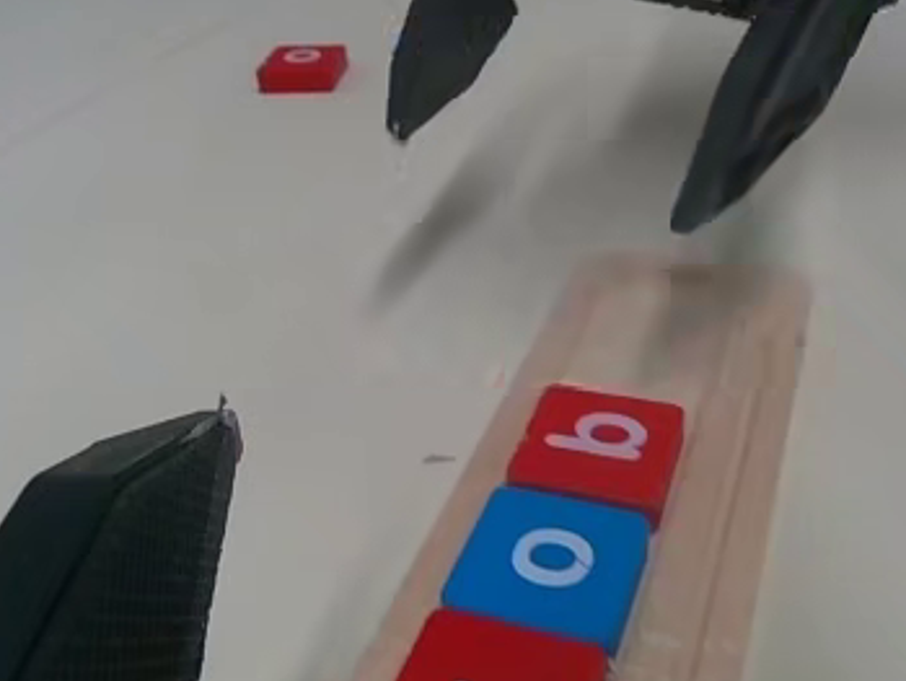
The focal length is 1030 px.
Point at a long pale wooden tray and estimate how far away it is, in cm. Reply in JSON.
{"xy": [702, 340], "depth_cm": 23.3}
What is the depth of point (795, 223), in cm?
28.6
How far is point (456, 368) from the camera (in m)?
0.240
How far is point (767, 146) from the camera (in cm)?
23.1
